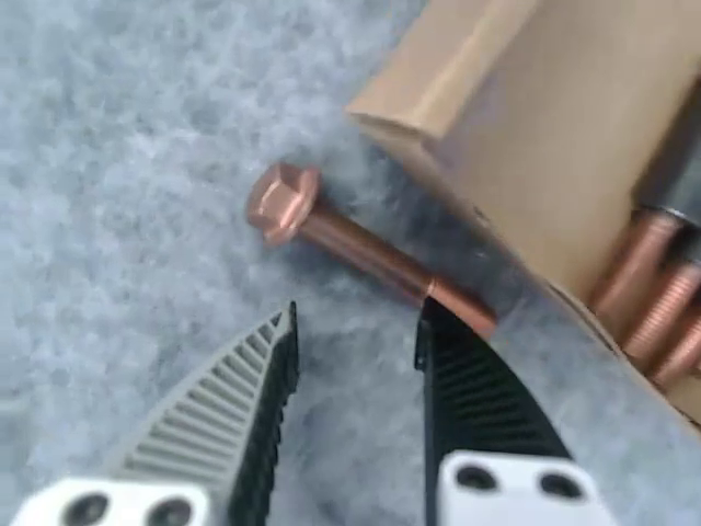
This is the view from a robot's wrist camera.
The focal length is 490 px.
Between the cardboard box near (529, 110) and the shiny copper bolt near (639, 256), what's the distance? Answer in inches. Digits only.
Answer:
2.3
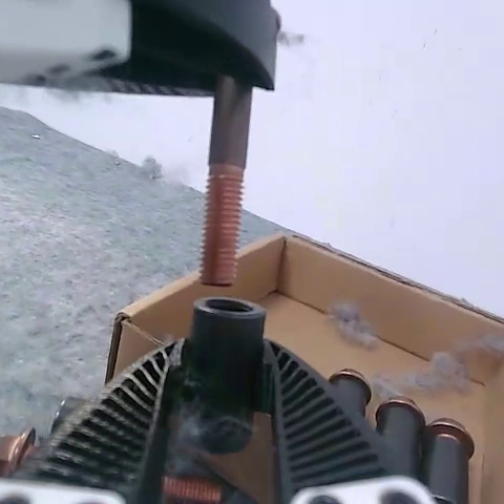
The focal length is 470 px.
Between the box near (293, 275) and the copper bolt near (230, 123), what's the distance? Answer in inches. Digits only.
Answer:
8.2
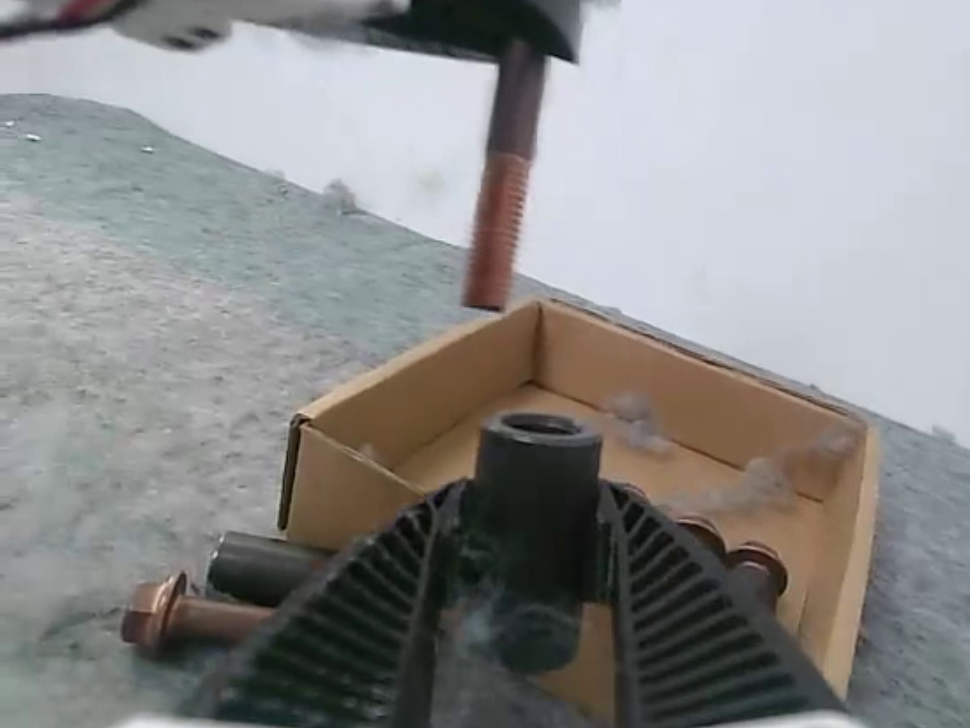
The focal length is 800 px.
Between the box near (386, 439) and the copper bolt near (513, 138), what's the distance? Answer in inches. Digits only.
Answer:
6.0
